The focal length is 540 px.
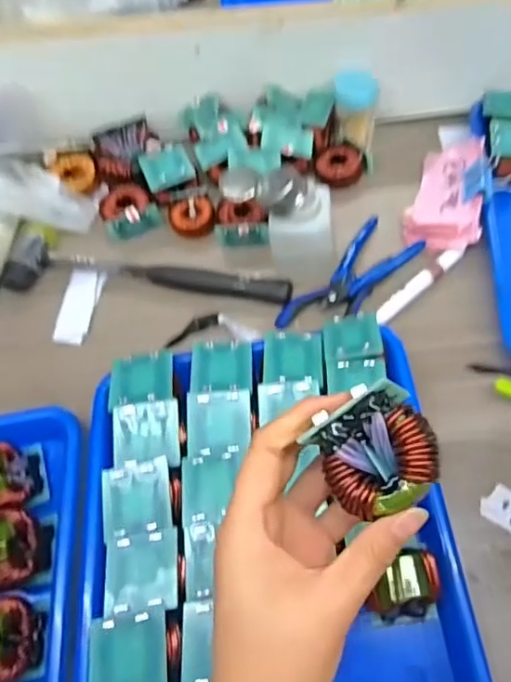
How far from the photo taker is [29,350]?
1.785 ft

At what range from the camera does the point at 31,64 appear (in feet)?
1.812

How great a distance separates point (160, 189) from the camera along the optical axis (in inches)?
21.18

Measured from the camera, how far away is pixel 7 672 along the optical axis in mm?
373

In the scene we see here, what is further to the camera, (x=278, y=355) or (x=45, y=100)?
(x=45, y=100)

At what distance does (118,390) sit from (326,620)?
10.37 inches

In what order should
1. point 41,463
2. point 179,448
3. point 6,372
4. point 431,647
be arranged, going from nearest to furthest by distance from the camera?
point 431,647
point 179,448
point 41,463
point 6,372

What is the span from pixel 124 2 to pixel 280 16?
230 mm

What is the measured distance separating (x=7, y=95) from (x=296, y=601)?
1.835 ft

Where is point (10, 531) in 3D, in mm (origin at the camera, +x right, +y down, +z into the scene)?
(-153, 122, 398)

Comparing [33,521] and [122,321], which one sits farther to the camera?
[122,321]

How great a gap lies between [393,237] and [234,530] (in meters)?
0.410

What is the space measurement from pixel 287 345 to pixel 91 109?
0.352 metres

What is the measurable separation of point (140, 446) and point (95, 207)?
0.275 m

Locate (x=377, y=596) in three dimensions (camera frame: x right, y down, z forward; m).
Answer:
(0.086, 0.171, 0.368)

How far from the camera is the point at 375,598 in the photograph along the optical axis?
369mm

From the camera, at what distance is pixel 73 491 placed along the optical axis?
16.79 inches

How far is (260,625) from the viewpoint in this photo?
210mm

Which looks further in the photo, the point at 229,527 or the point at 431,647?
the point at 431,647

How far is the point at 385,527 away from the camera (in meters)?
0.214

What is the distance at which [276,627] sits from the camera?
8.22 inches

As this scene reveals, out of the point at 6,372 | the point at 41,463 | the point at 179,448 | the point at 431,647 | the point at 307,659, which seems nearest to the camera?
the point at 307,659

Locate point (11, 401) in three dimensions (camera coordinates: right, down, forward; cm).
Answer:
(-20.4, 4.9, 52.4)
